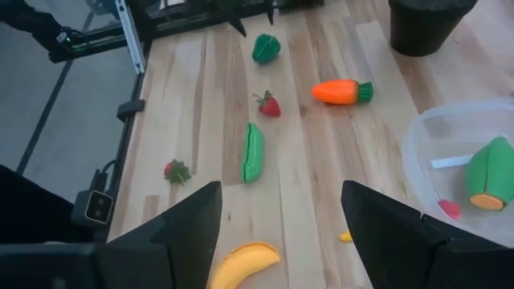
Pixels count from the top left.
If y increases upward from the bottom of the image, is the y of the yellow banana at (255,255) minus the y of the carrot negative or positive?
negative

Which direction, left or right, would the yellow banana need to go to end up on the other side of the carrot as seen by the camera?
right

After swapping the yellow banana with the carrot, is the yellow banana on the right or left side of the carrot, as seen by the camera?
right

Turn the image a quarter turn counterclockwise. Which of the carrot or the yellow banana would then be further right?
the yellow banana

